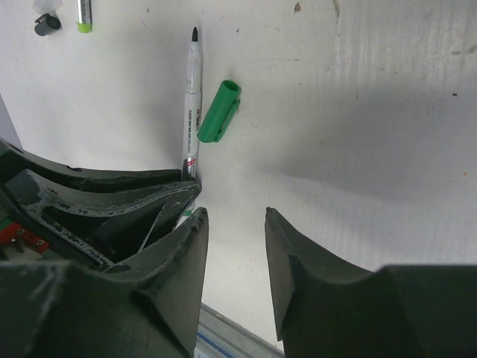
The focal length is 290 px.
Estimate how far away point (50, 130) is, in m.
0.404
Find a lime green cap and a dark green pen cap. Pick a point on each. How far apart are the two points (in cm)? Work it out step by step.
Lime green cap: at (83, 27), depth ≈ 23.3 cm
Dark green pen cap: at (224, 106), depth ≈ 16.2 cm
Gap in the image plane ≈ 14.4 cm
Depth gap = 23.3 - 16.2 = 7.1 cm
Total distance = √(gap in the image plane² + depth gap²) = √(14.4² + 7.1²) = 16.1 cm
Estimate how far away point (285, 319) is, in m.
0.088
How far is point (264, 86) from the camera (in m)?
0.151
